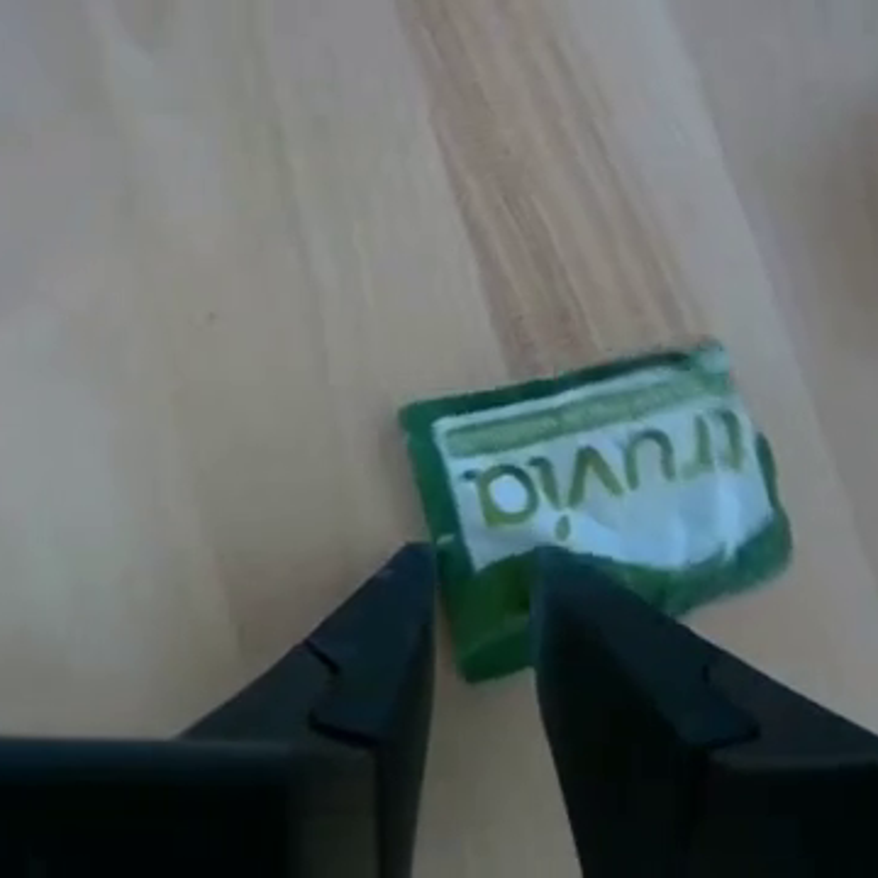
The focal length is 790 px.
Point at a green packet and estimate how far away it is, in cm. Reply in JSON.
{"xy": [603, 462], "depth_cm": 9.1}
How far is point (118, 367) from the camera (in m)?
0.092
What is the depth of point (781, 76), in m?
0.108
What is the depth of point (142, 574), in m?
0.088
